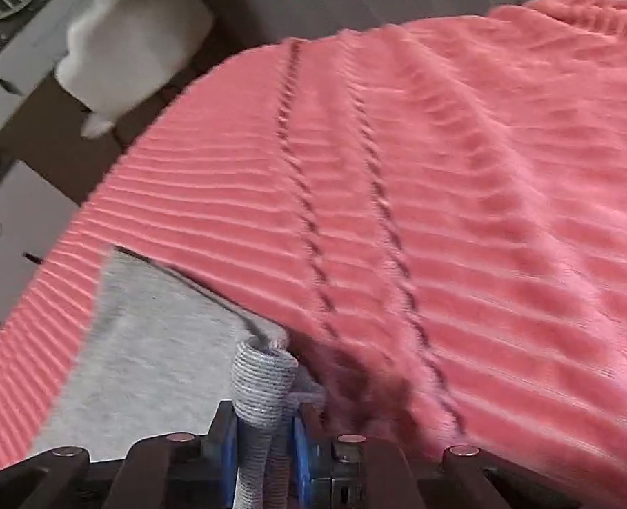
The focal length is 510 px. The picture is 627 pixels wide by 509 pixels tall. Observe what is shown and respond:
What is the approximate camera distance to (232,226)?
33.7cm

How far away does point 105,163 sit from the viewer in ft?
4.82

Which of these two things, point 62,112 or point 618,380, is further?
point 62,112

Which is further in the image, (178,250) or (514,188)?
(178,250)

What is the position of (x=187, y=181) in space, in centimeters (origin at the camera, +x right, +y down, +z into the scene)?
(-10.5, -6.3, 42.1)

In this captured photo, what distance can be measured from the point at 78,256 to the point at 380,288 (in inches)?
14.33

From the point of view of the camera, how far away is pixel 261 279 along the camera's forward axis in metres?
0.29

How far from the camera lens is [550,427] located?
0.15 m

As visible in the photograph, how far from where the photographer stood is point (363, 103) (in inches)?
13.28

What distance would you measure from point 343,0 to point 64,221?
98.3cm

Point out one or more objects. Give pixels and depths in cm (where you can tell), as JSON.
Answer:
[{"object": "bedspread", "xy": [534, 241], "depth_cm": 20.1}, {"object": "grey cloth", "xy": [147, 338]}, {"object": "pants", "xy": [258, 386]}]

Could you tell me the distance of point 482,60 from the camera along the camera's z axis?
0.30m

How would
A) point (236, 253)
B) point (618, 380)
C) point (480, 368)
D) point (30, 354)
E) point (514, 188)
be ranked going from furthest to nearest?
point (30, 354) > point (236, 253) > point (514, 188) > point (480, 368) > point (618, 380)

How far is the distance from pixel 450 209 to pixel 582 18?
0.18 m

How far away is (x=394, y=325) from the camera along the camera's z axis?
21.7cm

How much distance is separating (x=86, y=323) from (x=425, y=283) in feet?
0.96

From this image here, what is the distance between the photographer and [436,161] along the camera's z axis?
0.26 metres

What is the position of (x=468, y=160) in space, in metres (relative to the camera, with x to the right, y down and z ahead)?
(0.079, -0.048, 0.251)
